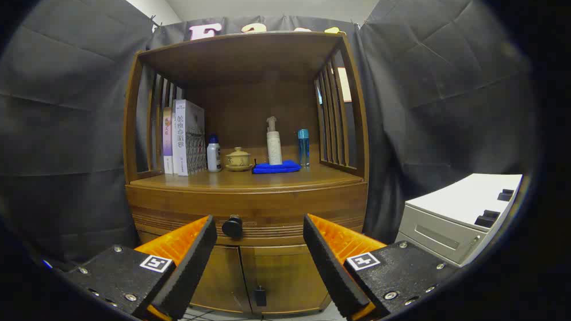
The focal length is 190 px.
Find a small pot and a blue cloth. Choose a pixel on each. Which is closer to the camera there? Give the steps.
Small pot: at (238, 158), depth ≈ 68.9 cm
Blue cloth: at (289, 167), depth ≈ 59.6 cm
Compare the depths: 59.6 < 68.9
Answer: blue cloth
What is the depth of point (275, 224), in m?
0.34
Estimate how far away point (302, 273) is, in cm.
32.7
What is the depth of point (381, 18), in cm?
91.0
